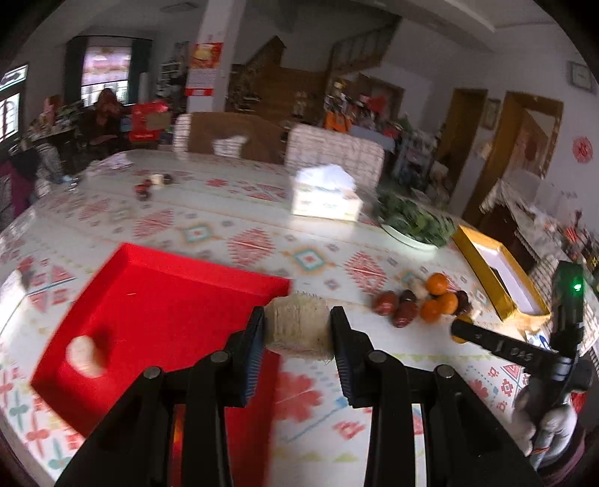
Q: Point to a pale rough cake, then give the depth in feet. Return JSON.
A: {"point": [298, 326], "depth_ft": 0.3}
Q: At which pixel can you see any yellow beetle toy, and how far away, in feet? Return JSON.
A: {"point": null, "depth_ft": null}
